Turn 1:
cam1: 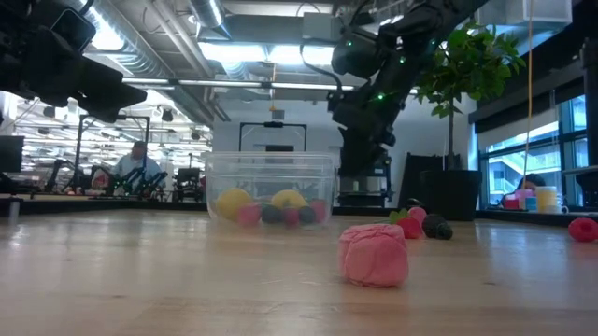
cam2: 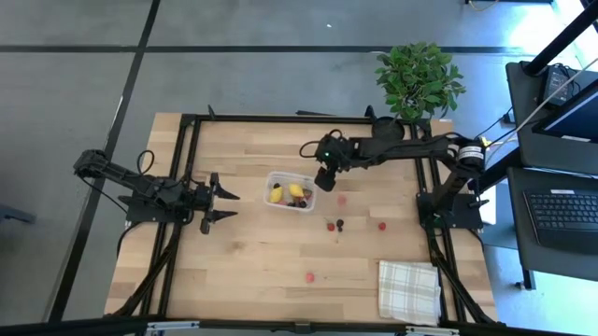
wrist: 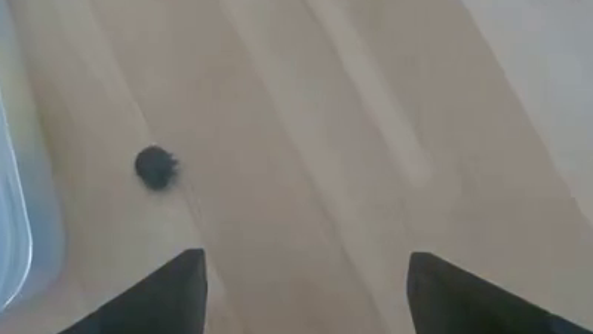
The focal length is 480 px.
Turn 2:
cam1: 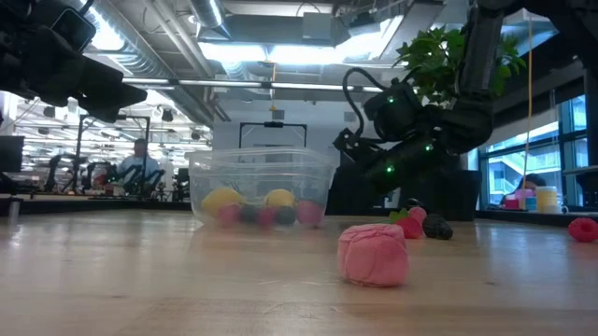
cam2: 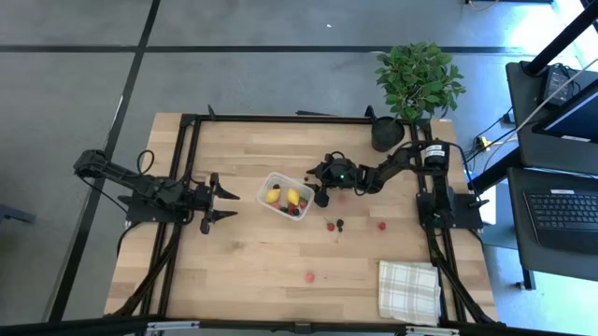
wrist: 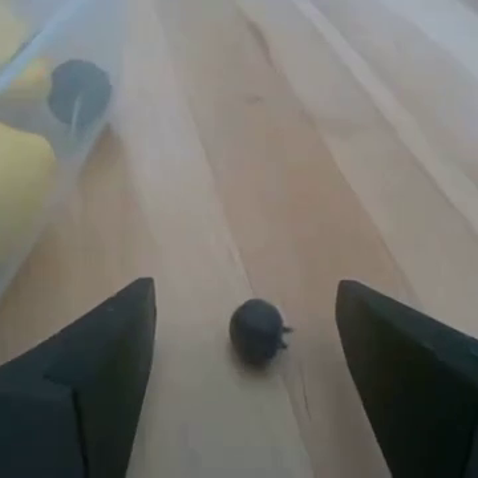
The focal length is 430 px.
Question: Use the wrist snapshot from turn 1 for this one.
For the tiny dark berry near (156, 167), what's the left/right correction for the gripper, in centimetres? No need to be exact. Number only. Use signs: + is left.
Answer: +5

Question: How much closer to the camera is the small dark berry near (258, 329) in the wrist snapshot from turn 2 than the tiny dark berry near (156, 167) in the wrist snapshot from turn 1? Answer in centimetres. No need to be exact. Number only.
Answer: 7

